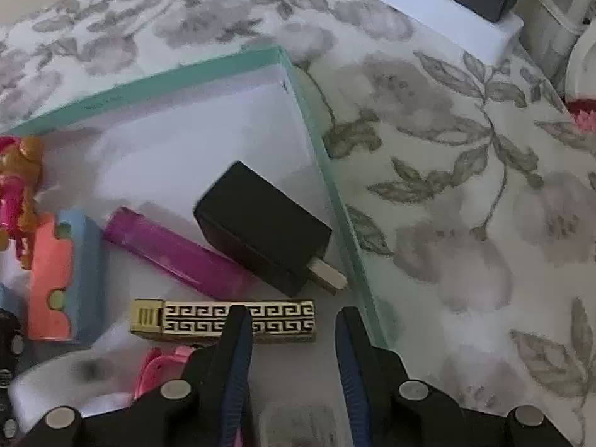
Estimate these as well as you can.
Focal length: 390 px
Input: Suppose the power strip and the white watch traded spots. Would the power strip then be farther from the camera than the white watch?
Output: no
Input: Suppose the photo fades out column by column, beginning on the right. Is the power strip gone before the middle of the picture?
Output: yes
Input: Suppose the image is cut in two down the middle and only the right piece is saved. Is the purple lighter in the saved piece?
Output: no
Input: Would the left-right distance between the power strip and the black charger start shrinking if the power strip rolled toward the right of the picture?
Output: no
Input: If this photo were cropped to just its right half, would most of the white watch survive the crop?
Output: no
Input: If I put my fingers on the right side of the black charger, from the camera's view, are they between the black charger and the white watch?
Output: no
